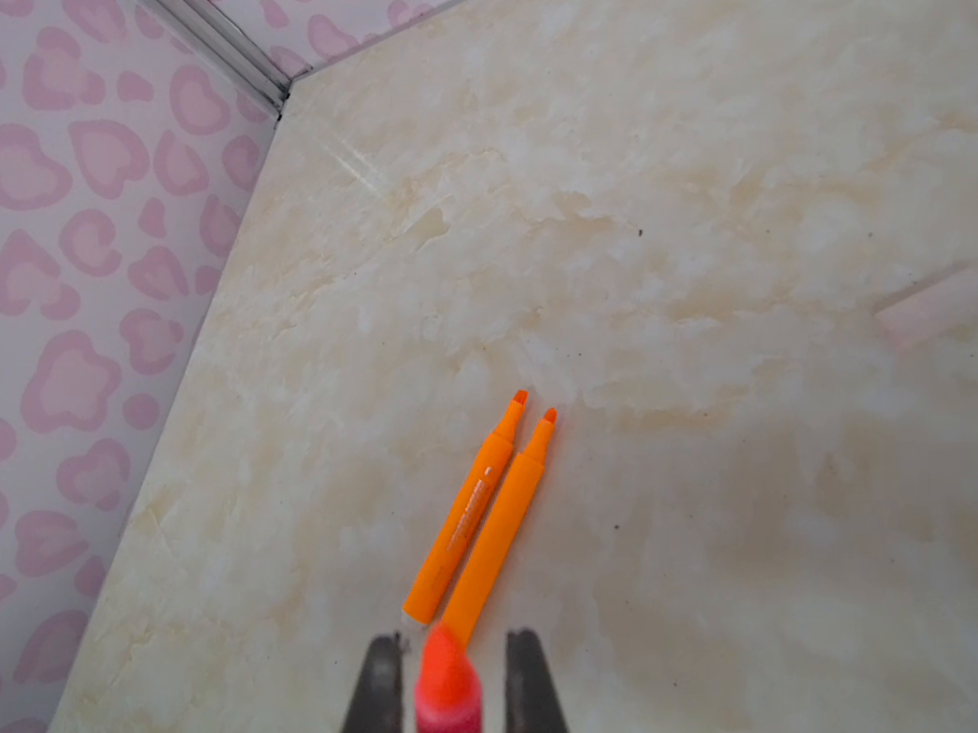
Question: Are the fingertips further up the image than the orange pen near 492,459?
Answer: no

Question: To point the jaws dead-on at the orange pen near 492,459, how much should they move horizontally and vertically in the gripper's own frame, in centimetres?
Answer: right 2.6 cm / down 11.8 cm

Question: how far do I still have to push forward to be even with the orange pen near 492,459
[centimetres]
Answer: 19.3 cm

